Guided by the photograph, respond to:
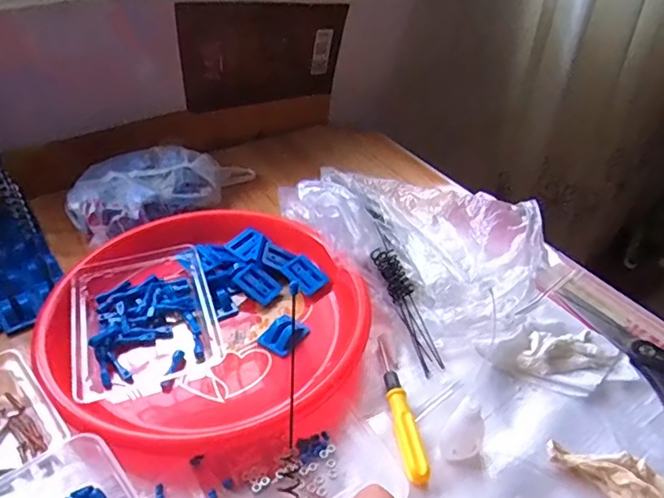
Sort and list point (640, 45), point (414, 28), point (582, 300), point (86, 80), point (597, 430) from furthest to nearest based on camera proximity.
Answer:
point (640, 45) → point (414, 28) → point (86, 80) → point (582, 300) → point (597, 430)

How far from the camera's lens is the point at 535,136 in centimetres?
146.9

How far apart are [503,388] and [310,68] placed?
22.40 inches

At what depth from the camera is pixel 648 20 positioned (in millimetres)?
1188

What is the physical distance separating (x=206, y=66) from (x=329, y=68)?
191 millimetres

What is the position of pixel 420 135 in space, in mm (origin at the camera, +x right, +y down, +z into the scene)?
(236, -300, 1406)

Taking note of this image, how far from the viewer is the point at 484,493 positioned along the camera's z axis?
1.345 feet

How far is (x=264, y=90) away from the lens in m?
0.846

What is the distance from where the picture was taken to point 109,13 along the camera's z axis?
654mm

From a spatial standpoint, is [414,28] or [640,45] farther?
[640,45]

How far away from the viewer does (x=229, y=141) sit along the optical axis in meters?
0.832

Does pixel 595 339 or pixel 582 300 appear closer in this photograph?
pixel 595 339

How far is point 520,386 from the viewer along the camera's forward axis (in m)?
0.489

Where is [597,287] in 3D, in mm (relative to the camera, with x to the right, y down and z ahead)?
(305, 44, 602)

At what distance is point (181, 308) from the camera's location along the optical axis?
0.542 metres

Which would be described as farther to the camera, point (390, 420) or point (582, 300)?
point (582, 300)

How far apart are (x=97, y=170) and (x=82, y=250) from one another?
10.2cm

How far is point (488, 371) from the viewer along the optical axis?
0.496 metres

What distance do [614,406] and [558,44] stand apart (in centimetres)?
92.2

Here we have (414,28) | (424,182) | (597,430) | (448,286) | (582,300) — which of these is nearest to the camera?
(597,430)

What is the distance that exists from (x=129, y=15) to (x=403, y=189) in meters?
0.398

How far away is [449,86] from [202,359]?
101.3cm

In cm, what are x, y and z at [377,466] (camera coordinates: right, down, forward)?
(3.6, 17.3, 42.2)
